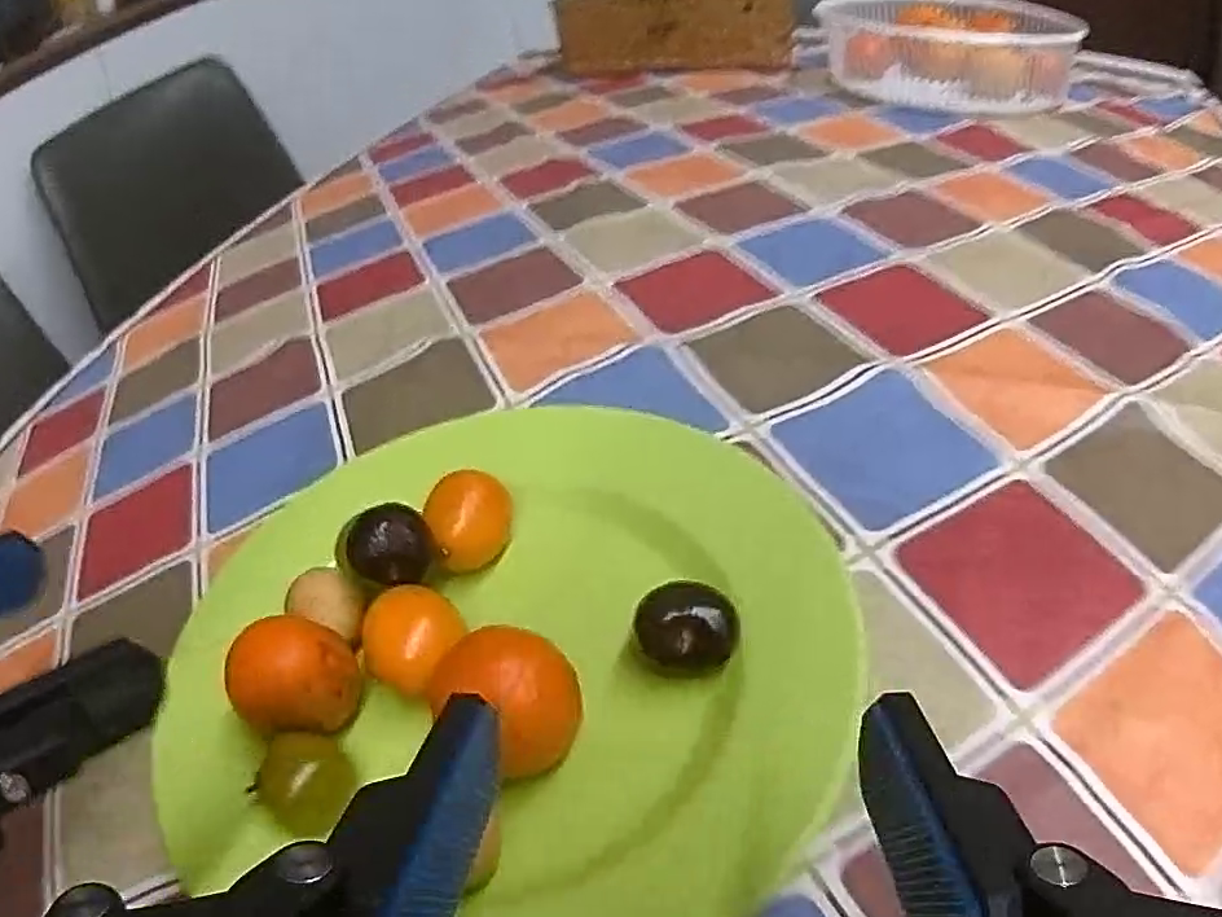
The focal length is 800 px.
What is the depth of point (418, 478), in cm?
28.8
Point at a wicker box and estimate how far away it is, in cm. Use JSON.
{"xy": [729, 18], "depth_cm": 72.9}
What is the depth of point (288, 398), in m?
0.375
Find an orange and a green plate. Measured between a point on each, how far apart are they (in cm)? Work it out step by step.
Orange: at (513, 667), depth: about 19.7 cm
Green plate: at (693, 790), depth: about 19.4 cm
Difference in the image plane: about 5.5 cm
Depth difference = 19.7 - 19.4 = 0.3 cm
Distance = sqrt(difference in the image plane^2 + depth difference^2) = sqrt(5.5^2 + 0.3^2) = 5.5 cm
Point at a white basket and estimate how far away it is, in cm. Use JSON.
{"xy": [974, 65], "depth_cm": 57.7}
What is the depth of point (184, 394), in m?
0.399
